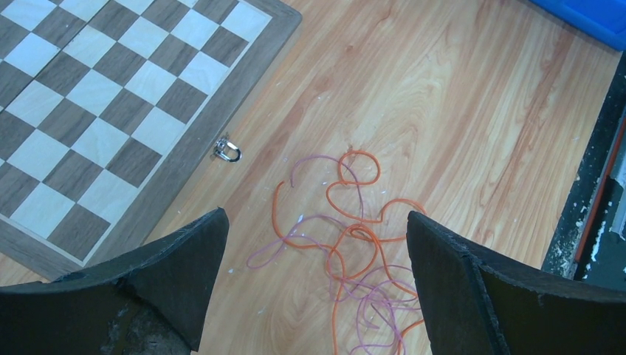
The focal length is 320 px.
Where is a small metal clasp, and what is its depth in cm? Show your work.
Pixel: (224, 143)
Edges: (217, 141), (236, 160)
Apparent size = √((236 − 217)² + (160 − 141)²) = 27 px
Real size ≈ 2.4 cm
Depth = focal length × real size ÷ apparent size = 320 × 2.4 ÷ 27 = 28.4 cm
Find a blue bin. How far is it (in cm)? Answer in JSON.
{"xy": [594, 15], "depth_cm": 33.1}
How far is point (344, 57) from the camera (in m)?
0.317
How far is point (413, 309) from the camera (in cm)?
26.7
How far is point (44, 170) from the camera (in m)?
0.233
